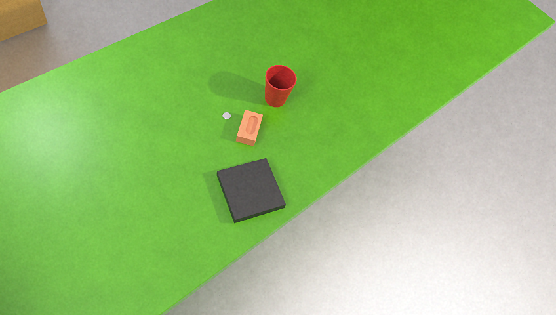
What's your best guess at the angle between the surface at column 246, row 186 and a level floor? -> around 0°
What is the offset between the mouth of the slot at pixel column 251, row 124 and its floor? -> around 0.6 cm
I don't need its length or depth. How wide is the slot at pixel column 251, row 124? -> around 2.2 cm
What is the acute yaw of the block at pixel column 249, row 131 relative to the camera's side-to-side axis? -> around 77°
